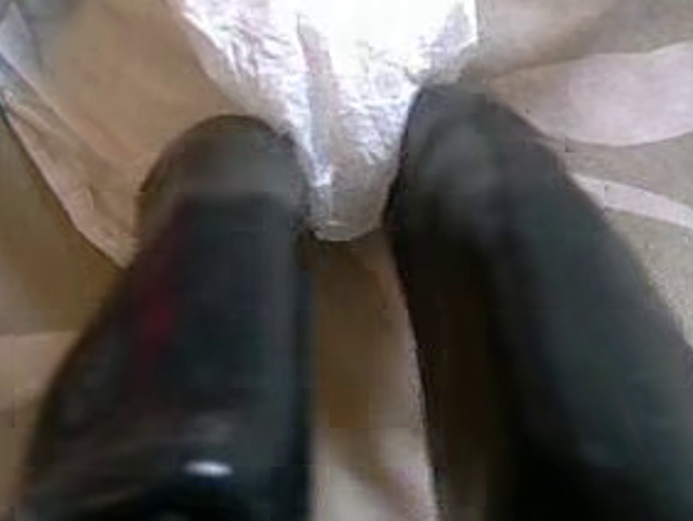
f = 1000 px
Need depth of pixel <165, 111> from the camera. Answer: That's 95 mm.
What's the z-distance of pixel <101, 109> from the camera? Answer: I'd say 98 mm.
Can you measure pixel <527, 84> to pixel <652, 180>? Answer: approx 17 mm
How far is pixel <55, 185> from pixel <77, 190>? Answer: Straight line: 3 mm.
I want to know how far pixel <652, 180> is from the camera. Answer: Its depth is about 102 mm.
